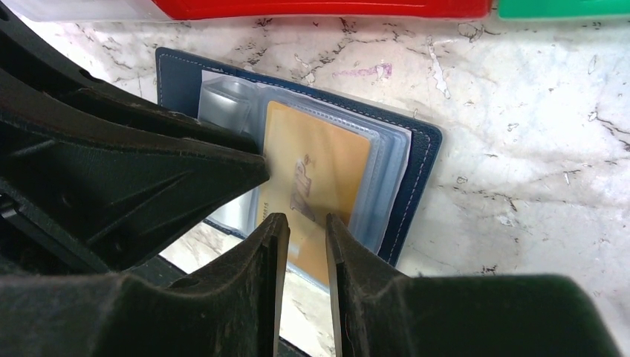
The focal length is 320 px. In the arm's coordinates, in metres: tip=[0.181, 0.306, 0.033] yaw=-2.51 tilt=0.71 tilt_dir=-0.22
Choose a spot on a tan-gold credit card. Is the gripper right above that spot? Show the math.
Tan-gold credit card: pixel (327, 163)
Spot straight below the gripper: (316, 212)
Offset right in the image: about 0.005 m
Offset up in the image: about 0.025 m
Image right, in the arm's axes = (cos(yaw), sin(yaw)) = (cos(-2.51), sin(-2.51)) = (-0.807, -0.590)
Image up, in the arm's axes = (-sin(yaw), cos(yaw)) = (0.590, -0.807)
Move = offset right * image right + offset up * image up = 0.005 * (-0.807, -0.590) + 0.025 * (0.590, -0.807) = (0.011, -0.023) m
Goal = tip + move = (0.181, 0.306) + (0.011, -0.023) = (0.192, 0.283) m
Distance to move = sqrt(0.011^2 + (-0.023)^2) = 0.025 m
Lined up (within 0.02 m)? 0.025 >= 0.02, so no
